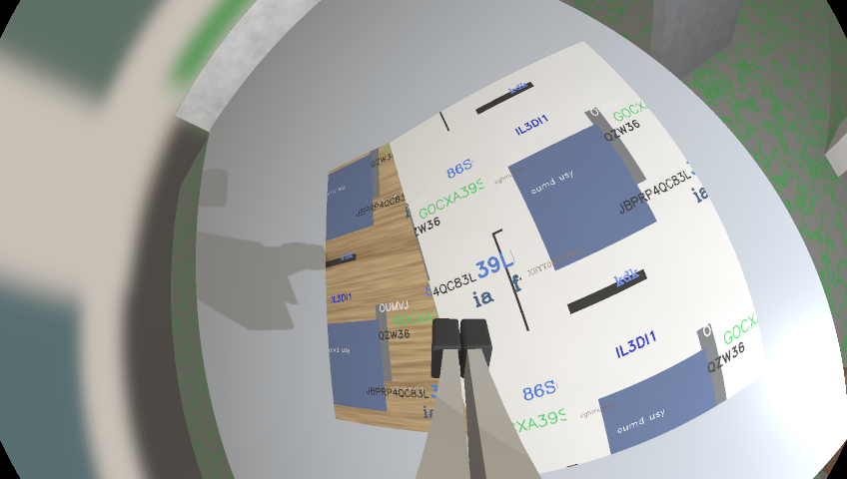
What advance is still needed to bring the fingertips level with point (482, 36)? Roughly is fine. approx. 22cm
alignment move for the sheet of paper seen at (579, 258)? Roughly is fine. right: 8cm / up: 0cm
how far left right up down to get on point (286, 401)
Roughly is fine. left: 17cm / down: 19cm
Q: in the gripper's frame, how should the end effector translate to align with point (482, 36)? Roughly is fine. right: 4cm / up: 18cm
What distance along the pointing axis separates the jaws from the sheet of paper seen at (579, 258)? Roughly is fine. approx. 7cm
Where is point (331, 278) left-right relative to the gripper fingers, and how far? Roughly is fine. left: 11cm
